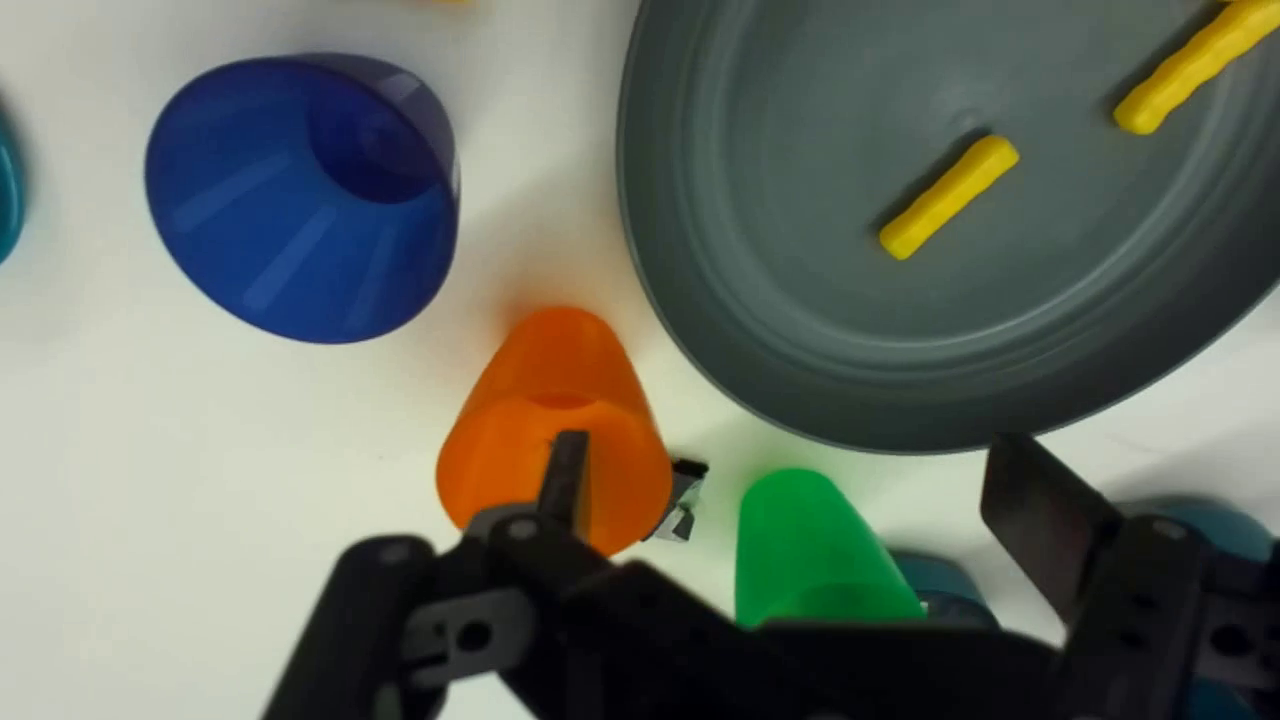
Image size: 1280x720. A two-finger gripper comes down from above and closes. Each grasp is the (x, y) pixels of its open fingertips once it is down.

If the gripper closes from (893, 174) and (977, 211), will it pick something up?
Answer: Yes

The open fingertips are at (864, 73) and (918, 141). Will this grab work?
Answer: No

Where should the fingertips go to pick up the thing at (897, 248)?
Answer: [[911, 162], [962, 219]]

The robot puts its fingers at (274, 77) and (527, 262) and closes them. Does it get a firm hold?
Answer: No

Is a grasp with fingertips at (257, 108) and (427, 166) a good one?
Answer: No

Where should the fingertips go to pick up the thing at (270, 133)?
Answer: [[200, 58], [456, 285]]

